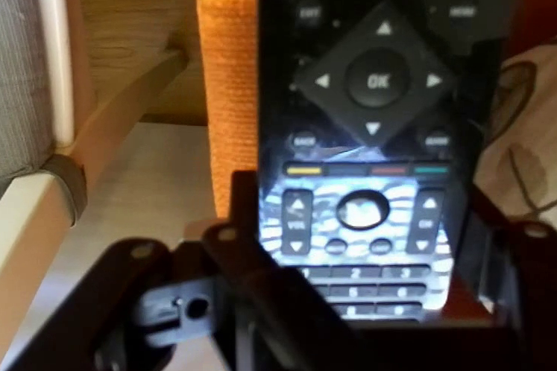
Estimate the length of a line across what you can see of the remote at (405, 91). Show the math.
Physical size ≈ 5.4 cm
Edge pixels: (259, 91), (493, 91)
Size in pixels = 493 - 259 = 234 px
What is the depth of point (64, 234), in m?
0.44
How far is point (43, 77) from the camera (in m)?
0.41
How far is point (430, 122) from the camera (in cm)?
13.1
